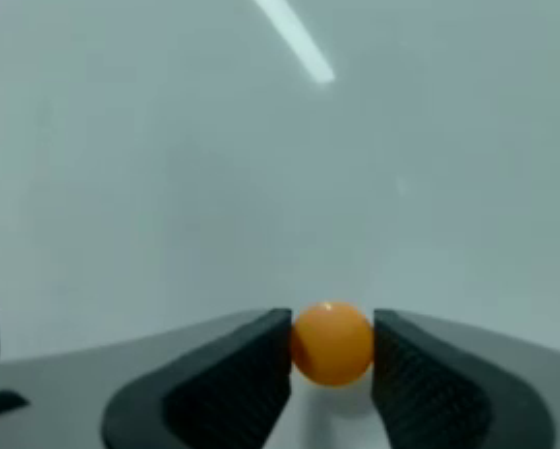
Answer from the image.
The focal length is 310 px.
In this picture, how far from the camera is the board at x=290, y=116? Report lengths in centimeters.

Depth: 14.9 cm.

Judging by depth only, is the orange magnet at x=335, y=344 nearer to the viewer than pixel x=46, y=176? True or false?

true

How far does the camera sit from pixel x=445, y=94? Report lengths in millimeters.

Its depth is about 130 mm.

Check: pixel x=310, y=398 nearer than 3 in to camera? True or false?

false

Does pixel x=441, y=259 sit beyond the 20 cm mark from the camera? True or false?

false

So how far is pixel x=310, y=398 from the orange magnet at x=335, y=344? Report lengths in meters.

They're about 0.034 m apart.

